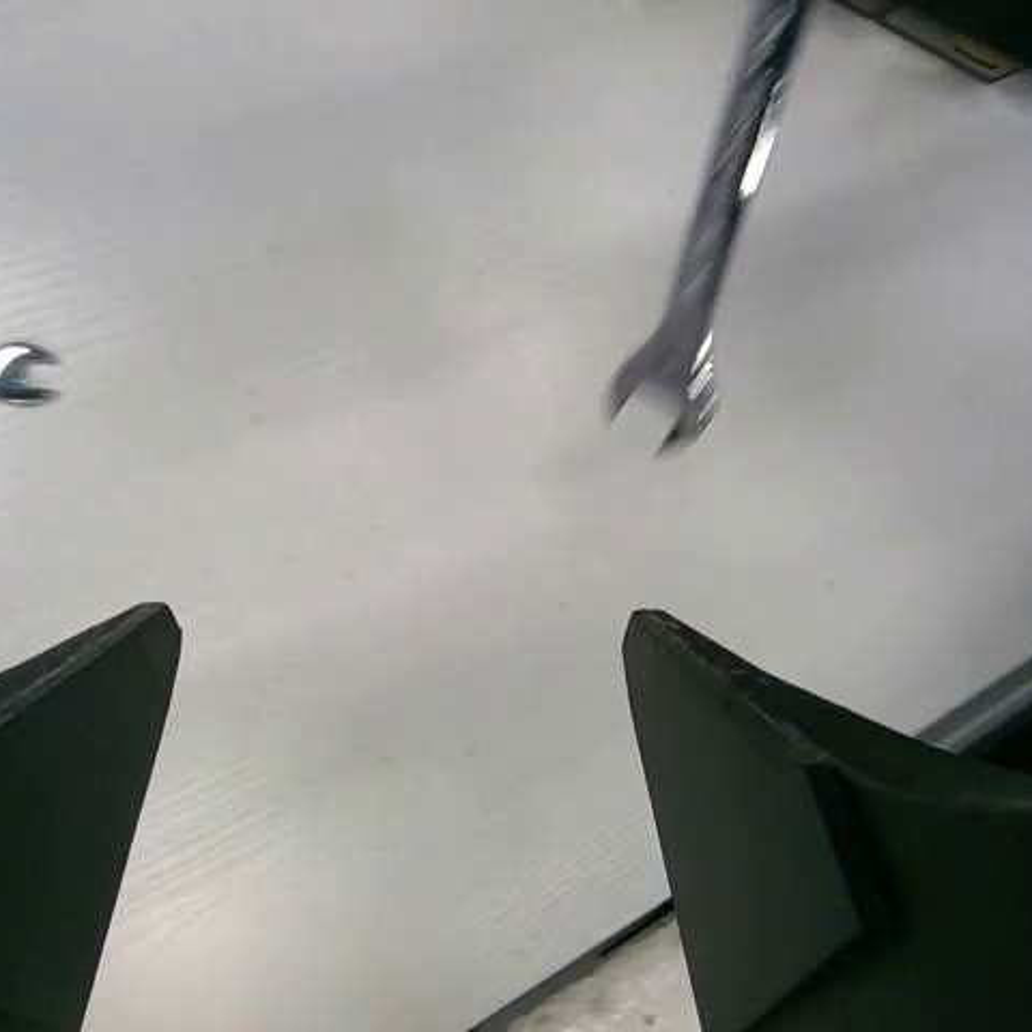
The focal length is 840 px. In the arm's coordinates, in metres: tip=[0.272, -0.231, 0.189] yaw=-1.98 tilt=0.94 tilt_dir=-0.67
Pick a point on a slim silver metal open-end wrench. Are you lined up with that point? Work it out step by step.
Slim silver metal open-end wrench: at (1, 377)
Spot straight below the gripper: (263, 580)
Gap right in the image ≈ -0.089 m
Gap up in the image ≈ 0.068 m
Image right, in the arm's axes = (cos(yaw), sin(yaw)) = (cos(-1.98), sin(-1.98)) = (-0.398, -0.917)
Image up, in the arm's axes = (-sin(yaw), cos(yaw)) = (0.917, -0.398)
Move = gap right * image right + gap up * image up = -0.089 * (-0.398, -0.917) + 0.068 * (0.917, -0.398) = (0.098, 0.055) m
Target = tip + move = (0.272, -0.231) + (0.098, 0.055) = (0.370, -0.176) m
Length of the move = sqrt(0.098^2 + 0.055^2) = 0.112 m
Lined up (within 0.02 m)? 0.112 >= 0.02, so no
